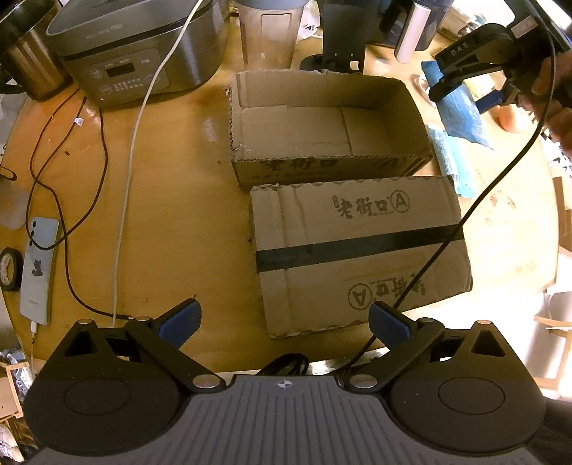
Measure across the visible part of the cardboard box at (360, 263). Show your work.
Real size ≈ 12.9 cm
Endpoints: (352, 180), (366, 321)
Size in the image = √((366 - 352)² + (321 - 180)²) = 142 px
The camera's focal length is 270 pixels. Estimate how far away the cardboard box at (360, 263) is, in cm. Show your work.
Distance = focal length × real size / size in the image = 270 × 12.9 / 142 = 24.5 cm
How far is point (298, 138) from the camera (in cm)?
33.8
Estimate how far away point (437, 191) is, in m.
0.248
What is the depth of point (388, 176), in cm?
30.6
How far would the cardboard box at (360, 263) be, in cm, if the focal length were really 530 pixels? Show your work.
Distance = focal length × real size / size in the image = 530 × 12.9 / 142 = 48.1 cm
